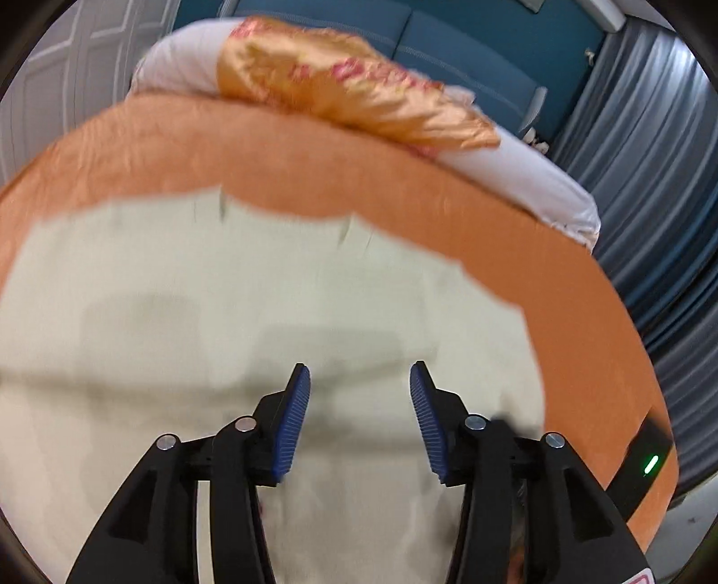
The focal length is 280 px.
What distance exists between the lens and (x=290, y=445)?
81 mm

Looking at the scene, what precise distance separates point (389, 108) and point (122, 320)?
0.638m

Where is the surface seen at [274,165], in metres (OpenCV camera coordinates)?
(-0.120, -0.188, 0.338)

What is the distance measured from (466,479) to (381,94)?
685 mm

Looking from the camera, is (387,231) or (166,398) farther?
(387,231)

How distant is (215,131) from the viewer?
0.368m

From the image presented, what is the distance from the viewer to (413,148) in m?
0.594

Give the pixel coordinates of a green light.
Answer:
(647, 468)

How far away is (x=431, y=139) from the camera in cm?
56.2

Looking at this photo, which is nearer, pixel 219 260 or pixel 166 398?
pixel 166 398

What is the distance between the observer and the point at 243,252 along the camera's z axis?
21.9 centimetres

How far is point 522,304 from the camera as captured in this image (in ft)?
1.107

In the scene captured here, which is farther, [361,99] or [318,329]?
[361,99]

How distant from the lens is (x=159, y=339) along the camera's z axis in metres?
0.150

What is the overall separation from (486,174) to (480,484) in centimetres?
73.4

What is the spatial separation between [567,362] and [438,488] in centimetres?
28.1

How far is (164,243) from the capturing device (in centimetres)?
19.6

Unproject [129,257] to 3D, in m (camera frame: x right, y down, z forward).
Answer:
(-0.198, -0.039, 0.174)

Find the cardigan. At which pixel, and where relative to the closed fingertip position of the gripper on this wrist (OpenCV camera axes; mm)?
[225, 315], offset (-96, -26, 50)
